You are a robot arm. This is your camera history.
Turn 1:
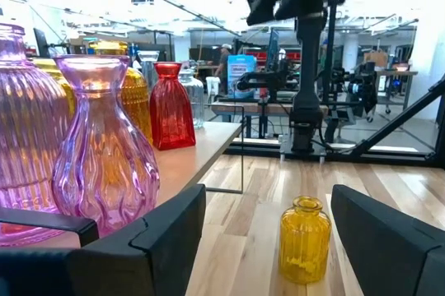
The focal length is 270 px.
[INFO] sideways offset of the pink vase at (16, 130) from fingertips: left 14.6 cm
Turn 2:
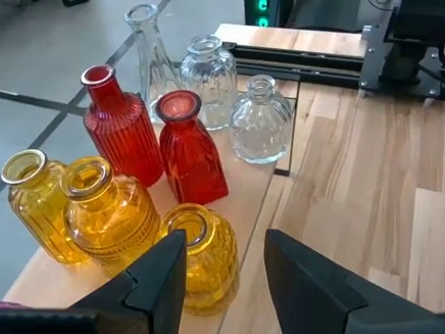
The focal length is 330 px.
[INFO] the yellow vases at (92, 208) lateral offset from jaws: left 7.9 cm
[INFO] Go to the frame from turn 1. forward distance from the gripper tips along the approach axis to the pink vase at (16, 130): 5.3 cm
